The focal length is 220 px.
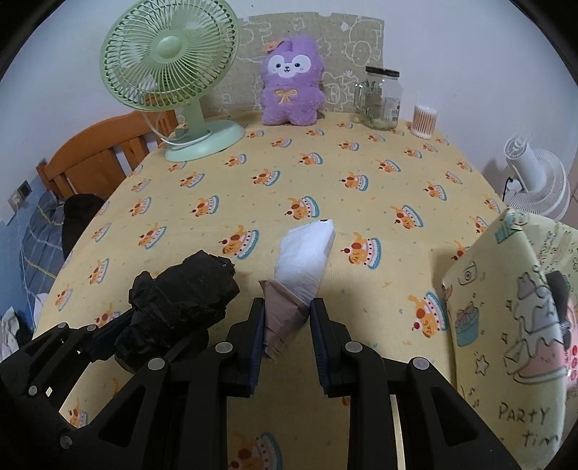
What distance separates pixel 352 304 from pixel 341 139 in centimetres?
31.5

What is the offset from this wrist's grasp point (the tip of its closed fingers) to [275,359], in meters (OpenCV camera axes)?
(-0.008, 0.025, -0.015)

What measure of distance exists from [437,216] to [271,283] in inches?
8.63

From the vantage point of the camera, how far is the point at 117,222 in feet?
0.842

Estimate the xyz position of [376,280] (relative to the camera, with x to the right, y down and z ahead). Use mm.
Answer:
(75, 26, 174)

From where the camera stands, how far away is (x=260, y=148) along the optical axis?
13.78 inches

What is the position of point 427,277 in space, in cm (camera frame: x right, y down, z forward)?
(12.6, 2.6, 17.0)

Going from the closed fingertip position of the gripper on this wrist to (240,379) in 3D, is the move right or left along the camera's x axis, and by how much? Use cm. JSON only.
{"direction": "left", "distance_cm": 1.8}

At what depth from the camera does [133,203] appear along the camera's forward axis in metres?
0.281

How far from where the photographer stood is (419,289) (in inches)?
6.43

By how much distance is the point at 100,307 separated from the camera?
169 mm

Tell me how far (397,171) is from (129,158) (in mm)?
772

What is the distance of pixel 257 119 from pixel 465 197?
0.461 meters

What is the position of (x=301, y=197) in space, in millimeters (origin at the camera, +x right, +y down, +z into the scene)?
(16, -58, 250)

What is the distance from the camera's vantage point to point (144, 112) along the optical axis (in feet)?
0.857

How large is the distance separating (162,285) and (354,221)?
0.184 m

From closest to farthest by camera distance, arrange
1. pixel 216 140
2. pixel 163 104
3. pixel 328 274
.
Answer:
pixel 328 274 < pixel 163 104 < pixel 216 140

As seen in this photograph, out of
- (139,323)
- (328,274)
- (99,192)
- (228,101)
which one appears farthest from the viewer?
(99,192)

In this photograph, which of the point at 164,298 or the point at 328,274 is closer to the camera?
the point at 164,298

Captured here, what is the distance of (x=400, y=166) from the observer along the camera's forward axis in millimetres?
292

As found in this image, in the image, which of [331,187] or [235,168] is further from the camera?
[235,168]

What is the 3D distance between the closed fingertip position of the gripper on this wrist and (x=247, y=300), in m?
0.054

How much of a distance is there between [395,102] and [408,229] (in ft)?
1.063

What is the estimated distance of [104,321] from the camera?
0.158m

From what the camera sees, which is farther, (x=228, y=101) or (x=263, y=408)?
(x=228, y=101)

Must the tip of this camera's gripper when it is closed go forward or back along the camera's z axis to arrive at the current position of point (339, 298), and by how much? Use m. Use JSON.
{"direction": "forward", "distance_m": 0.038}

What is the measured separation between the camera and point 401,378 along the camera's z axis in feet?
0.208
